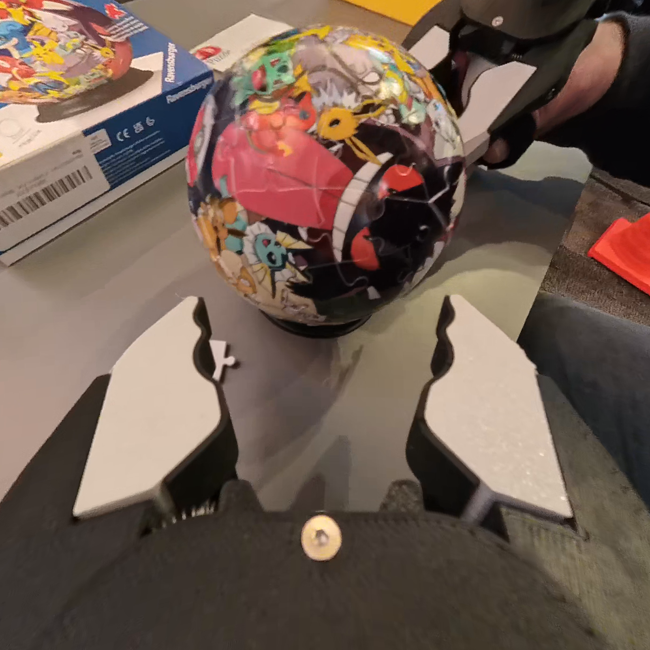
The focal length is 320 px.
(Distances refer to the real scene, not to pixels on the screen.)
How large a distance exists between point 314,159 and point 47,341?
0.19 metres

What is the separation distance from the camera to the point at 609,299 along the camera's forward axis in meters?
1.16

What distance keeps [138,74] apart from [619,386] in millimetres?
472

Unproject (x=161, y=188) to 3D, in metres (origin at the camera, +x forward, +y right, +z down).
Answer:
(0.247, -0.129, -0.108)

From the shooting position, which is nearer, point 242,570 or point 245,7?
point 242,570

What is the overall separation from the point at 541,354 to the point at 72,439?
1.288 ft

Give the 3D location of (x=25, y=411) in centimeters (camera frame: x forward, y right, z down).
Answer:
(16.5, -15.5, 4.4)

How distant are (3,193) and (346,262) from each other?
202mm

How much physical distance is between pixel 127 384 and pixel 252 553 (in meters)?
0.06

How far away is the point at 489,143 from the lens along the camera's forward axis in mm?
180

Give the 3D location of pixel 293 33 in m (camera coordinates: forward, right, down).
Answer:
(0.107, -0.011, -0.101)

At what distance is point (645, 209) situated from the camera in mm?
1420

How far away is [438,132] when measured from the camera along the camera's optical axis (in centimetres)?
10.9

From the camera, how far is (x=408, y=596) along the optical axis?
4.4 cm

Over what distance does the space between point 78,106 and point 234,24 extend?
0.31 metres

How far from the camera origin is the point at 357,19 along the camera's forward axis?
1.410ft

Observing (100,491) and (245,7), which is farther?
(245,7)

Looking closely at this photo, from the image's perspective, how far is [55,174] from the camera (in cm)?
18.8

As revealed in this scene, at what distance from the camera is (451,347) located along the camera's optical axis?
0.306ft

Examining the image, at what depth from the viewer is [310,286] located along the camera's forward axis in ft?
0.39
